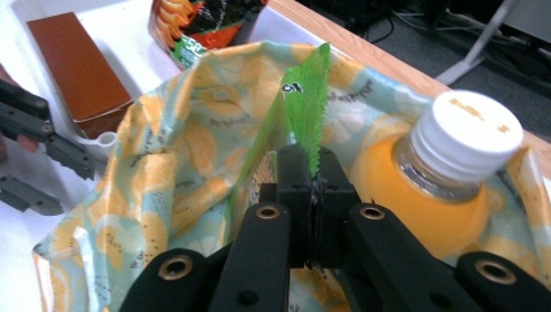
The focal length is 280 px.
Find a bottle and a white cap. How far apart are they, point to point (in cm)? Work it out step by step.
Bottle: pixel (420, 173), depth ≈ 10.7 cm
White cap: pixel (467, 133), depth ≈ 9.1 cm
Difference across the image ≈ 1.6 cm
Depth difference = 10.7 − 9.1 = 1.6 cm
Distance = √(difference across the image² + depth difference²) = √(1.6² + 1.6²) = 2.3 cm
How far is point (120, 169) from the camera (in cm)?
19.7
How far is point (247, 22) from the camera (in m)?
0.290
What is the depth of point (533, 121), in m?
1.243
